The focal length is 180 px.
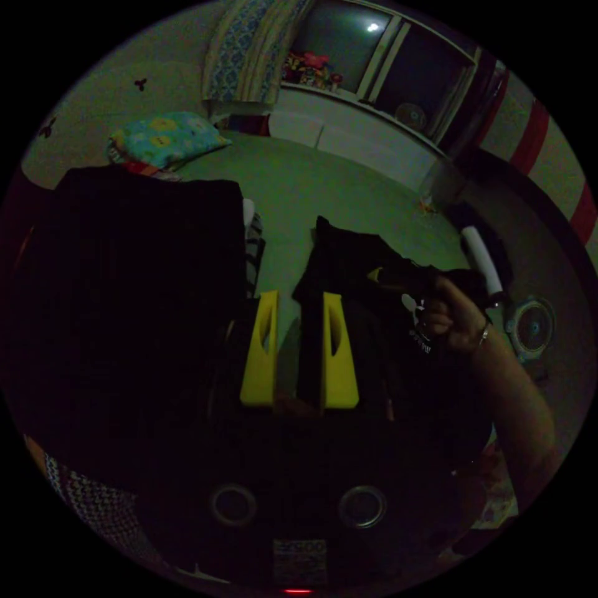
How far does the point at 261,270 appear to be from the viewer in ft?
1.174

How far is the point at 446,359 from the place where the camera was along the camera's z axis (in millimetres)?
371

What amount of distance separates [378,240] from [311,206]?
0.824ft

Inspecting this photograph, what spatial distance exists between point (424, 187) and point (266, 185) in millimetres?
1698

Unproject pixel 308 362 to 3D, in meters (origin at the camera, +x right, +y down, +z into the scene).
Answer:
(0.013, 0.100, 0.292)

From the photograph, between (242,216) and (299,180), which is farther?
(299,180)

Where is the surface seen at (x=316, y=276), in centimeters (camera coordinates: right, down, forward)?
(3.2, -6.1, 37.5)

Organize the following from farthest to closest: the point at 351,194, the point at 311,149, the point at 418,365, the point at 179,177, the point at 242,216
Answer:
the point at 311,149 > the point at 351,194 > the point at 179,177 > the point at 418,365 > the point at 242,216

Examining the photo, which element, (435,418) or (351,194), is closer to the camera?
(435,418)

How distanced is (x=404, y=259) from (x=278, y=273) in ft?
1.341

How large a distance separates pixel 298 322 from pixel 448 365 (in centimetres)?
43.6

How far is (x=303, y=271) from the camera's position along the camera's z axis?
38.7 centimetres

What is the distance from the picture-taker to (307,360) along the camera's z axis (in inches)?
11.53

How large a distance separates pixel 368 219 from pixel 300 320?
0.528 metres

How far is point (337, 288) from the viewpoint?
0.380 metres

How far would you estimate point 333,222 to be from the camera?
1.718 ft

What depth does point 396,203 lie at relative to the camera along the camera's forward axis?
2.777 feet

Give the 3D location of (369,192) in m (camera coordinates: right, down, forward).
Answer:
(0.376, -0.617, 0.804)

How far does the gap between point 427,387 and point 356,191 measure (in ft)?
2.869

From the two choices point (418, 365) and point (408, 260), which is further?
point (408, 260)

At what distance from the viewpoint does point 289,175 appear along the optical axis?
0.656 metres

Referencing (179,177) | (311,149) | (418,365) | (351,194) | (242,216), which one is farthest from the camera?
(311,149)

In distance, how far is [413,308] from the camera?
427 millimetres
